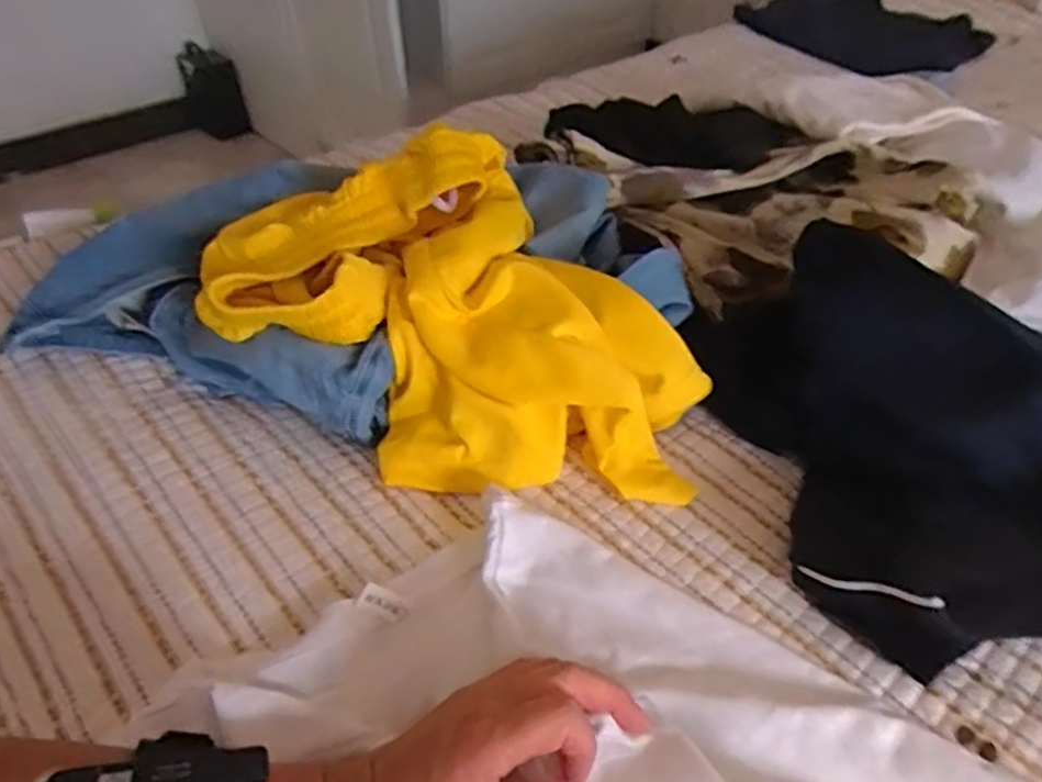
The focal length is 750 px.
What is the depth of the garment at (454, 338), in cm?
53.2
